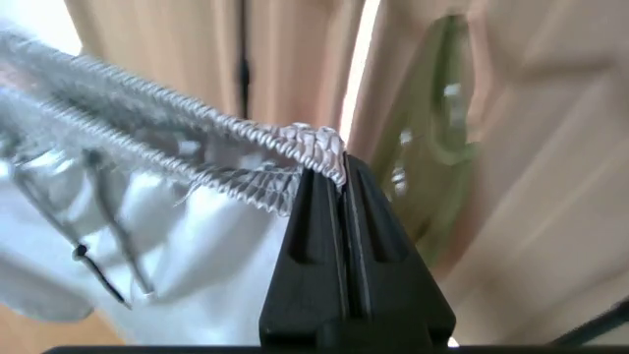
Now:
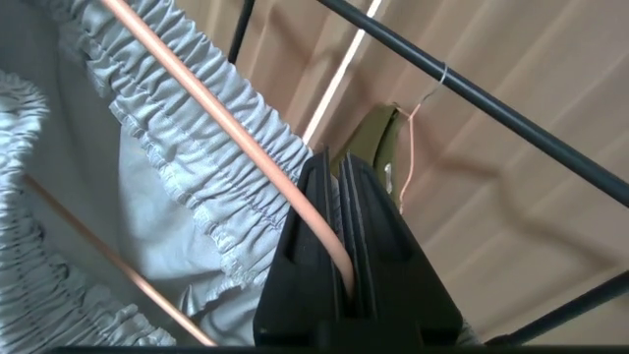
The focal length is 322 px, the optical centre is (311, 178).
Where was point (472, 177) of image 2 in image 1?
[570, 81]
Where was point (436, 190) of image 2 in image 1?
[522, 110]
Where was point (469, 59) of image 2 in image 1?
out of view
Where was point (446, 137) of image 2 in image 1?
[523, 38]
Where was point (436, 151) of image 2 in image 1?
[513, 61]
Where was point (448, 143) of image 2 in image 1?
[528, 45]
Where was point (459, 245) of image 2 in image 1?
[566, 171]
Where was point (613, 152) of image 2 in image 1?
out of view
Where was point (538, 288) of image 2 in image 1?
out of view
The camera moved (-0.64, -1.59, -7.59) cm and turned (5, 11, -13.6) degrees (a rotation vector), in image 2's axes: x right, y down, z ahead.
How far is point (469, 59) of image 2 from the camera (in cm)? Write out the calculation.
In image 1: out of view, so can't triangulate
Depth ≈ 55.0 cm
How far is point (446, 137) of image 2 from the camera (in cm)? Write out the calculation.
In image 1: (523, 38)
Lens distortion: small
Corrected for the turn = (523, 38) rotated by (-5, -11, 13.6) degrees = (459, 122)
Parallax in y = 122 - 137 = -15 px
Pixels from centre = 122 - 178 = -56 px
Depth = (focal length * move down - pixels from centre * move ahead) / parallax = (322 * (-1.59) - (-56) * (-7.59)) / (-15) = (-511.98 - 425.04) / (-15) = -937.02 / (-15) = 62.5 cm
